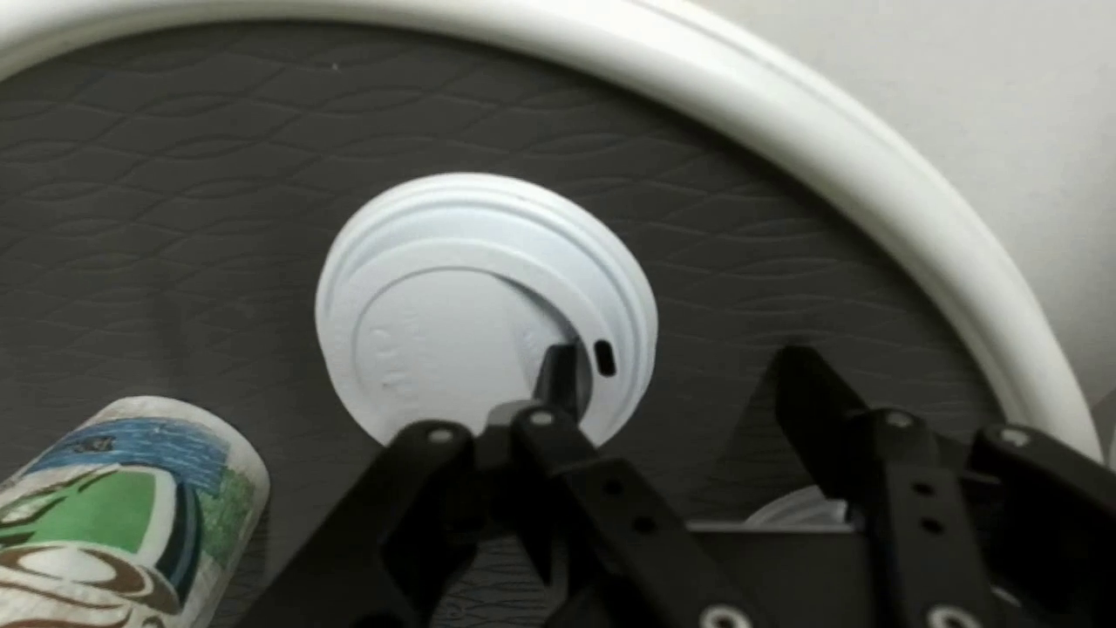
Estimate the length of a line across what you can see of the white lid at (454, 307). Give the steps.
True size ≈ 8.6 cm
Opposite edges: (316, 307), (655, 309)
Size in the image = √((655 - 316)² + (309 - 307)²) = 339 px
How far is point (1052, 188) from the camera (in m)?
0.15
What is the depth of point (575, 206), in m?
0.15
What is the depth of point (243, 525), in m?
0.20
